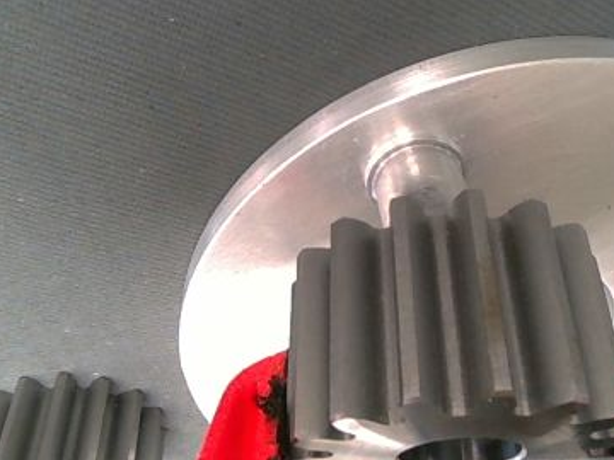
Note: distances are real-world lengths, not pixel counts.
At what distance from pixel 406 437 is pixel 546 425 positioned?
0.016 metres

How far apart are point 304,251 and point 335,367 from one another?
0.024 meters

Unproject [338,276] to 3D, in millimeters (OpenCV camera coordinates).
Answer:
(4, 6, 85)

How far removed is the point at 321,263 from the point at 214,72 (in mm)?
35

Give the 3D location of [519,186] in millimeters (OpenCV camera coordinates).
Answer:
(37, -8, 114)

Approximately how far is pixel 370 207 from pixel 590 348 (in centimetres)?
4.8

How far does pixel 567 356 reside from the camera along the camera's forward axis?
2.76 inches

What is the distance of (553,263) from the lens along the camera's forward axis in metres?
0.077

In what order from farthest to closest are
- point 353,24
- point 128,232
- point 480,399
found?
point 128,232, point 353,24, point 480,399

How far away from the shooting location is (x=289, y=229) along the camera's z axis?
0.381 feet

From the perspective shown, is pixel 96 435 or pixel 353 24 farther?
pixel 96 435

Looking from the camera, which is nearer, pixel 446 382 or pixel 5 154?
pixel 446 382

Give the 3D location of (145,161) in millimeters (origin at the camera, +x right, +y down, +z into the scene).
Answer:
(-27, -12, 114)

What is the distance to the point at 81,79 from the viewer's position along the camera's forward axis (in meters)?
0.103

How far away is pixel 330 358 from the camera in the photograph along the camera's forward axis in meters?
0.079

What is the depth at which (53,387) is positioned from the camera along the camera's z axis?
0.488ft

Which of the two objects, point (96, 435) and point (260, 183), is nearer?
point (260, 183)

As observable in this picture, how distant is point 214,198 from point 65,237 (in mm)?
28

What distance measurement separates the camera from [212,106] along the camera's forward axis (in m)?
0.108

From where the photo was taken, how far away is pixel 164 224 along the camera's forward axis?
12.3cm

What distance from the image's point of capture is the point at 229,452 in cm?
7.6

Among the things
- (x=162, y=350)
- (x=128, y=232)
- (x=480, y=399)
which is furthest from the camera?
(x=162, y=350)
